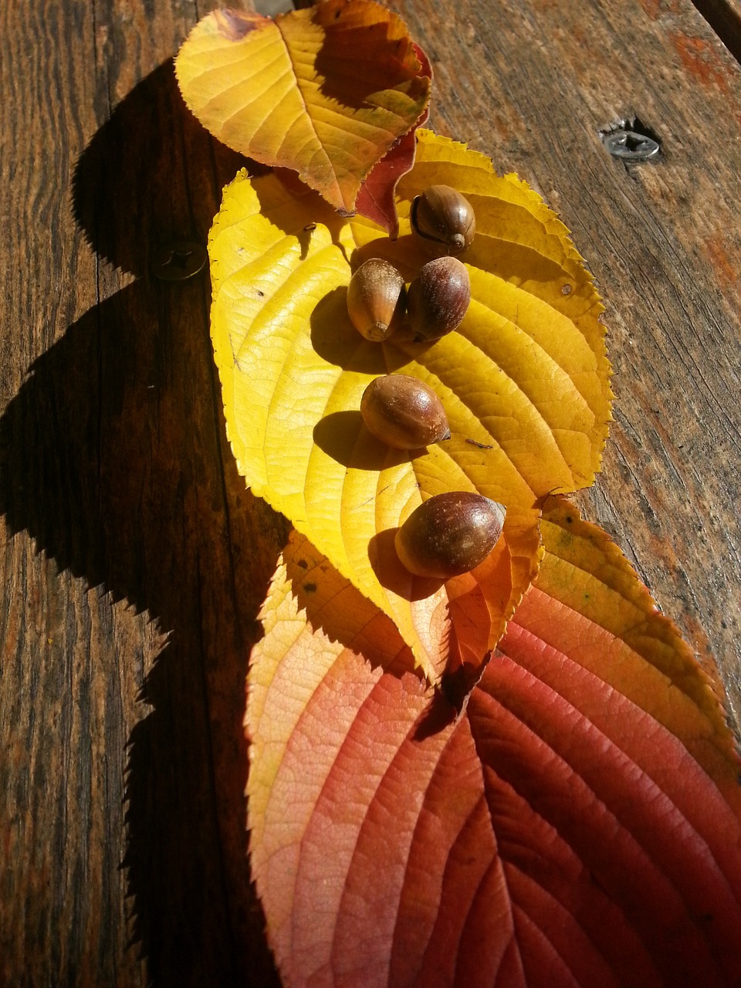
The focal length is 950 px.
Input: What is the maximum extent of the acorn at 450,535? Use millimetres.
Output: 19 mm
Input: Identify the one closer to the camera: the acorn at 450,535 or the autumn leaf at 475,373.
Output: the acorn
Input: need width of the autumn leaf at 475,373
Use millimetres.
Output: 72 mm
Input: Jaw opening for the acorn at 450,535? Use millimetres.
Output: 13 mm
